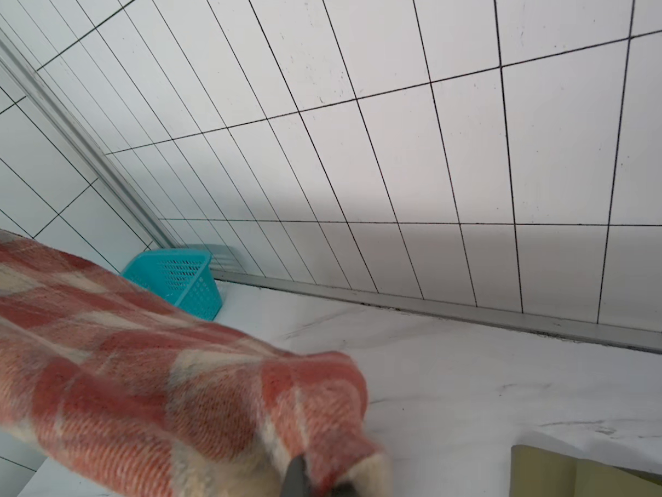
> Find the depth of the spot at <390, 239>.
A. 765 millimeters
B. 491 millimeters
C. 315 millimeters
B
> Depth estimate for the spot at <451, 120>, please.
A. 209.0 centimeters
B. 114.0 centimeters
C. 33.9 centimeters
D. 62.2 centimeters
C
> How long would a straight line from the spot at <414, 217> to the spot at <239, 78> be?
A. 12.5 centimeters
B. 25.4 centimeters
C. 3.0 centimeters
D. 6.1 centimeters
B
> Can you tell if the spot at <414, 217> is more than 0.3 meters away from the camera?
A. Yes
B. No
A
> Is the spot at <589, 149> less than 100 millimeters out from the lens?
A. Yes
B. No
B
